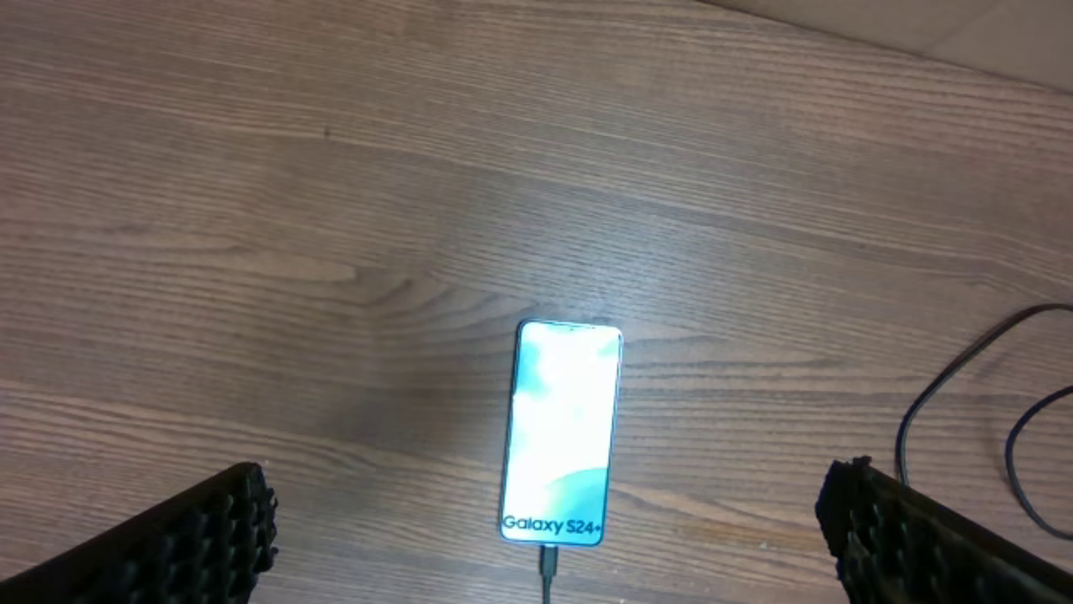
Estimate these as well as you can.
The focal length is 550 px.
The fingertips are 0.30m off the table.
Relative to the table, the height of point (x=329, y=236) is 0.00m.
